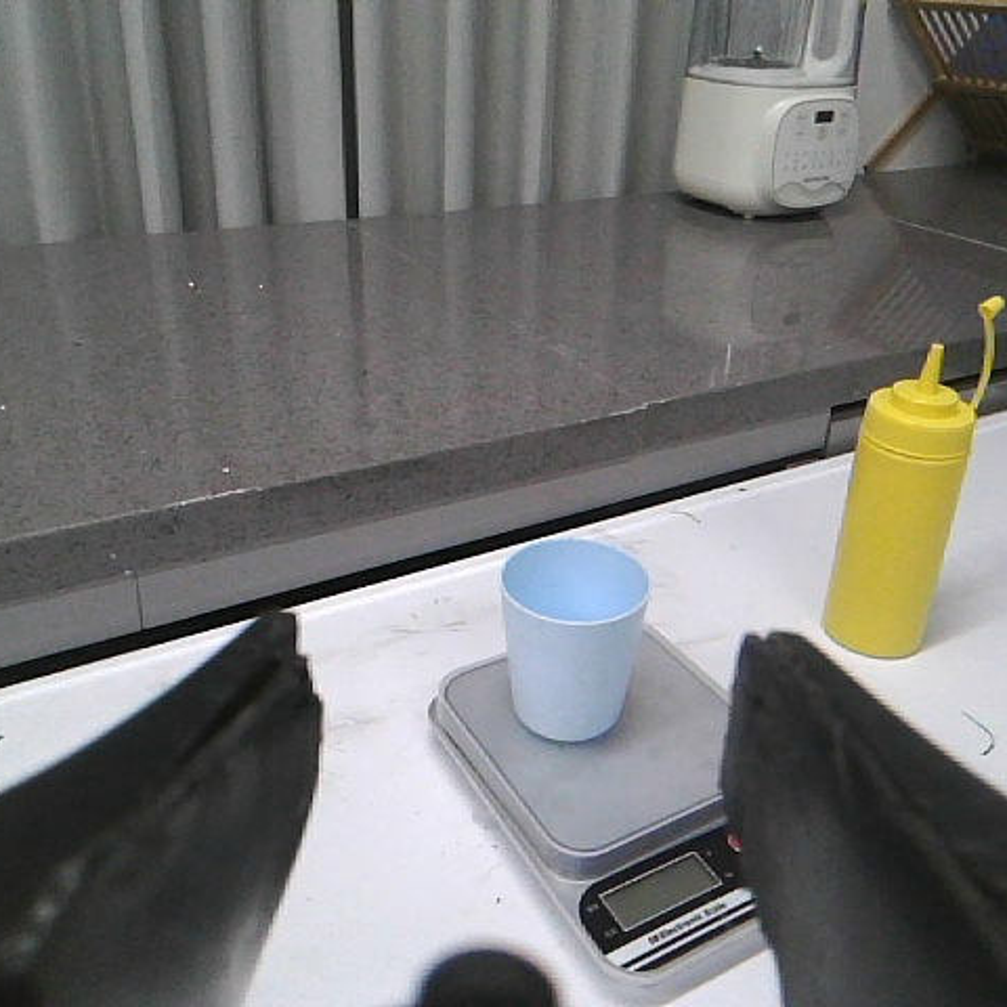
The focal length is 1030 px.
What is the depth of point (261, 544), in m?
0.655
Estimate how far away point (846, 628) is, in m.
0.666
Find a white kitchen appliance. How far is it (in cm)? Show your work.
Location: (766, 135)
Opposite edges: (682, 104), (856, 111)
Apparent size = sqrt((856 - 682)^2 + (111 - 104)^2) = 174 px
Actual size: about 22.0 cm
Distance = focal length * actual size / apparent size = 1030 * 22.0 / 174 = 130.2 cm
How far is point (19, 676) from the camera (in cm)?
61.7
